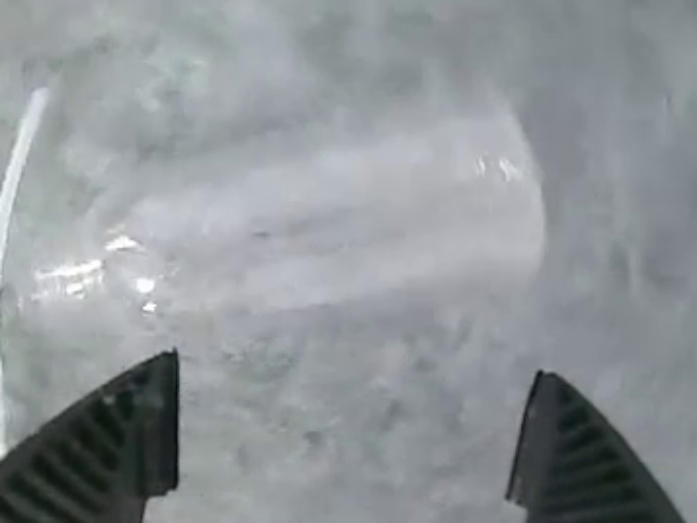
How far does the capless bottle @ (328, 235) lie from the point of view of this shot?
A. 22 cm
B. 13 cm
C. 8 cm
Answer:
A
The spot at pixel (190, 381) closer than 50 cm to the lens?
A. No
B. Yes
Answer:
B
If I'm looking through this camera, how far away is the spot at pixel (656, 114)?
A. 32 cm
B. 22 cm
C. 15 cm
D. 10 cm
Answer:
B
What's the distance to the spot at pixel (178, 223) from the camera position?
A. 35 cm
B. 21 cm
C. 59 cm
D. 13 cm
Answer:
B
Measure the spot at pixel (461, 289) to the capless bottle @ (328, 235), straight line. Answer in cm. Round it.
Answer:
4 cm
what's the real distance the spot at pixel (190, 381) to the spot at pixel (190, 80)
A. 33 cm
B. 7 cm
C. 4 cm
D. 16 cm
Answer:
B
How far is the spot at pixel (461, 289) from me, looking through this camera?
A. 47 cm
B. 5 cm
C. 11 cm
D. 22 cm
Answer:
D
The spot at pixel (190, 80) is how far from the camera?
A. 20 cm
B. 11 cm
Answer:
A
